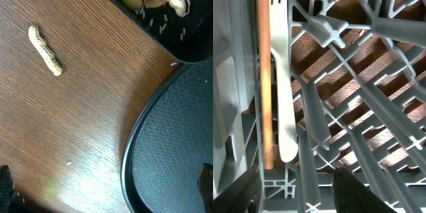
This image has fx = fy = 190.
**For a straight-on approach to the white fork at <284, 88>, what lateral and vertical repositioning does the gripper need first? Use cm.**
left: 1.1 and up: 1.9

**How far should the end effector advance along its axis to be level with the white fork at <284, 88>? Use cm.**
7.7

